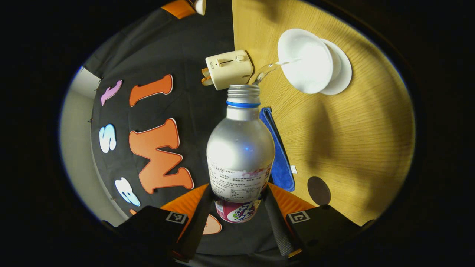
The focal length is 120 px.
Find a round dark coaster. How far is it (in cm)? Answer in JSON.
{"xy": [319, 191], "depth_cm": 19.1}
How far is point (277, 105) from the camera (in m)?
0.31
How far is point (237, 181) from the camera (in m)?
0.08
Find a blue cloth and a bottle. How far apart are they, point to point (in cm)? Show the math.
Blue cloth: at (281, 171), depth ~ 34.6 cm
Bottle: at (239, 149), depth ~ 7.8 cm
Difference across the image ~ 18.5 cm
Depth difference = 34.6 - 7.8 = 26.8 cm
Total distance = sqrt(difference across the image**2 + depth difference**2) = sqrt(18.5**2 + 26.8**2) = 32.6 cm
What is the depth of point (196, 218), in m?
0.07
